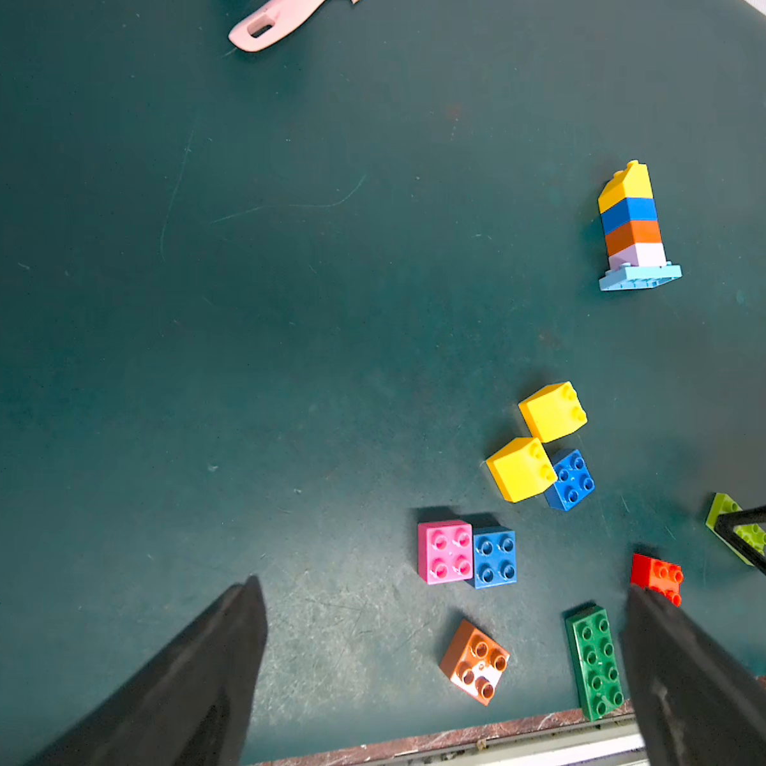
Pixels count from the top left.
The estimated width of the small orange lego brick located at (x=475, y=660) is 1.4 inches.
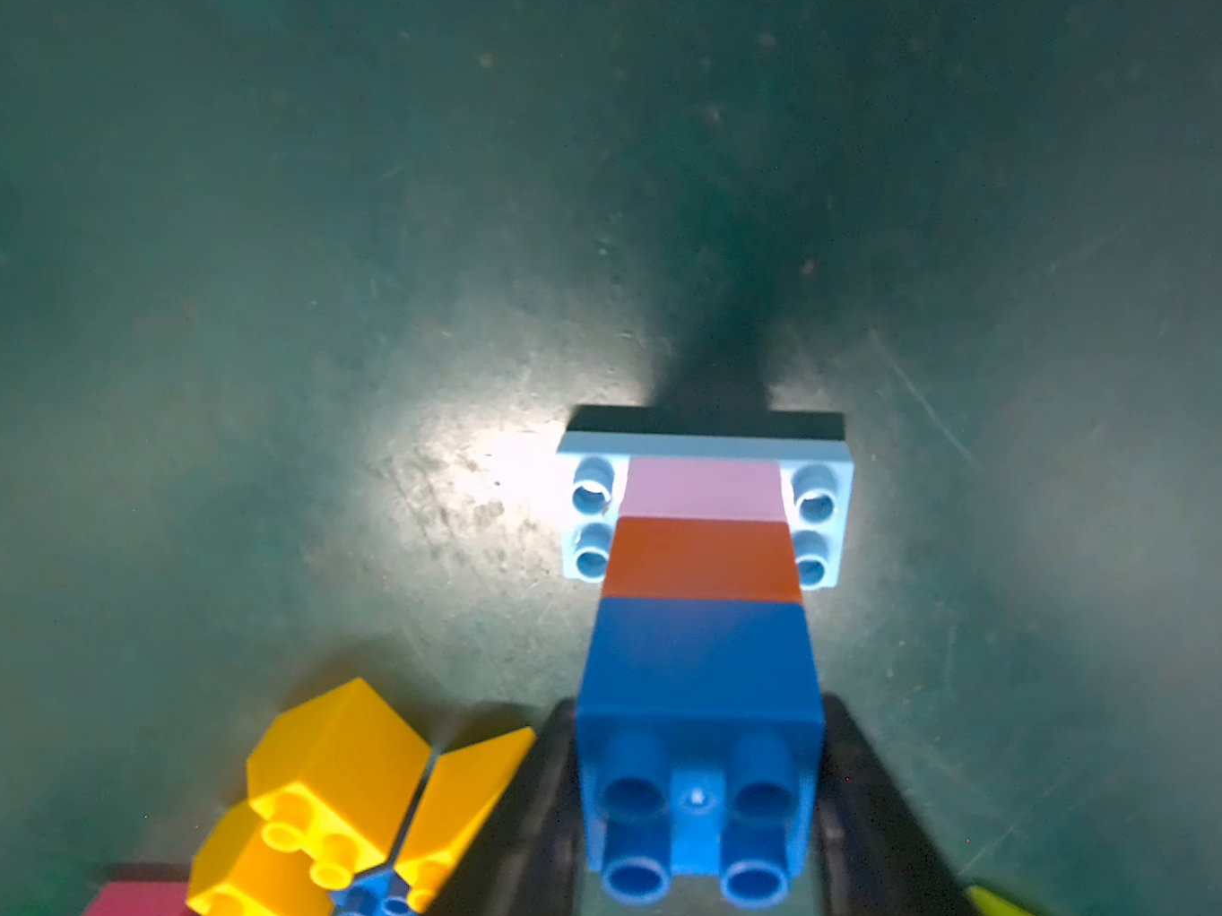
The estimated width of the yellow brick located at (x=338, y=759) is 1.7 inches.
